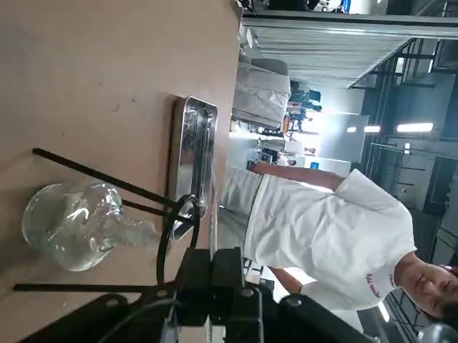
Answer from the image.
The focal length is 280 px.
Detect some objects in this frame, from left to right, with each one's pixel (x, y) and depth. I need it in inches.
- clear glass flask: [78, 226]; 8.5 in
- silver metal tray: [195, 120]; 22.2 in

